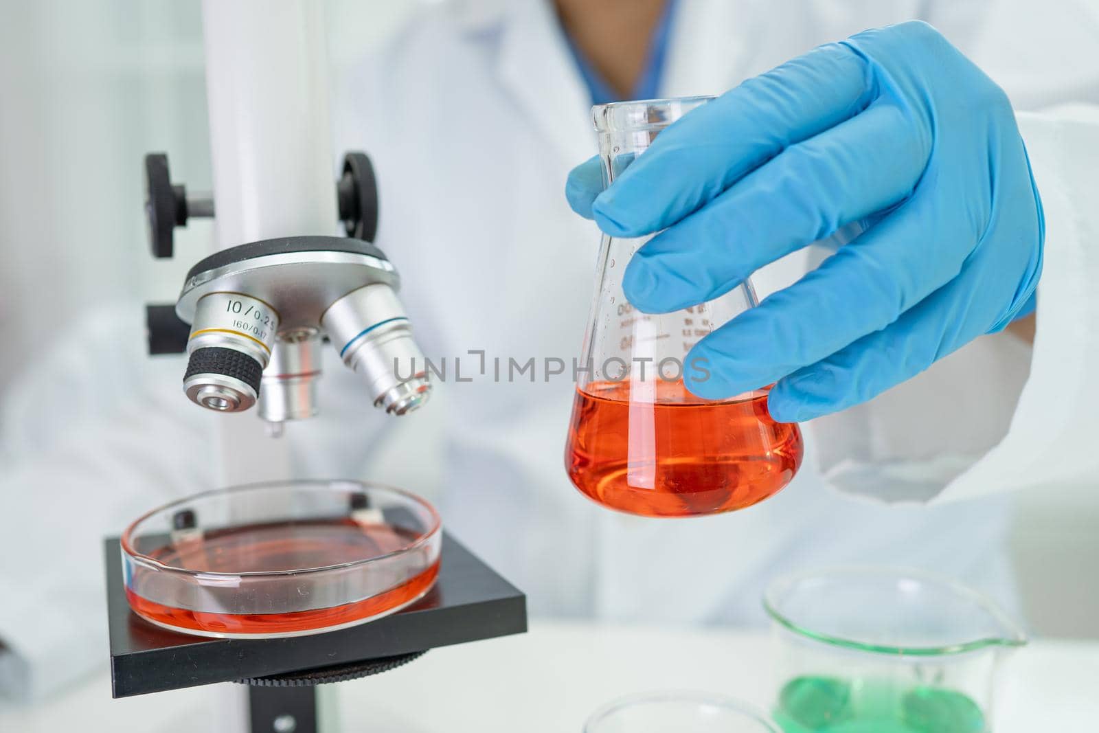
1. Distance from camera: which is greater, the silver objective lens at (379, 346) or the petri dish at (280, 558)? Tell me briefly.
Farther: the petri dish
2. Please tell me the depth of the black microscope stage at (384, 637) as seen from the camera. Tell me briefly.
The camera is 33.9 centimetres from the black microscope stage at (384, 637).
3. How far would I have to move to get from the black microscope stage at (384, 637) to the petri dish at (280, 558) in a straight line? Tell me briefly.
roughly 5.0 centimetres
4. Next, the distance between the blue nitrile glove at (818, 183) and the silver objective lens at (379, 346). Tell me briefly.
Somewhere around 12.3 centimetres.
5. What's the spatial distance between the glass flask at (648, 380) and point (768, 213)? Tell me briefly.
approx 5.6 centimetres
